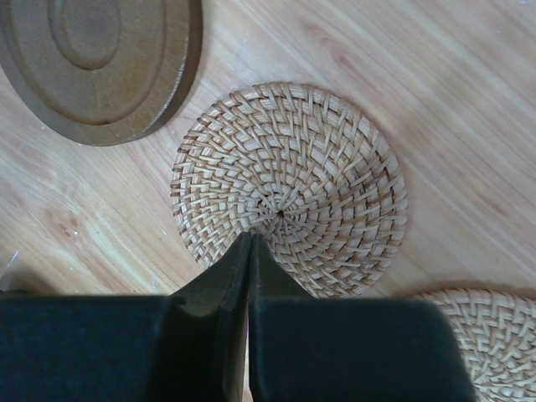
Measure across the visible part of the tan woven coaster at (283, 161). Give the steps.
Real size ≈ 10.3 cm
Edge pixels: (178, 155), (405, 215)
Size in the image = √((405 − 178)² + (215 − 155)²) = 235 px
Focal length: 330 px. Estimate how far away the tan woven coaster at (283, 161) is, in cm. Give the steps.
Depth = focal length × real size ÷ size in the image = 330 × 10.3 ÷ 235 = 14.5 cm
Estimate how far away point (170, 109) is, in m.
0.143
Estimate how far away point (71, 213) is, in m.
0.192
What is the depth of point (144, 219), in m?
0.176
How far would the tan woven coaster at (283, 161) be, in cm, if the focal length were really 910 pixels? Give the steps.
Depth = focal length × real size ÷ size in the image = 910 × 10.3 ÷ 235 = 39.9 cm
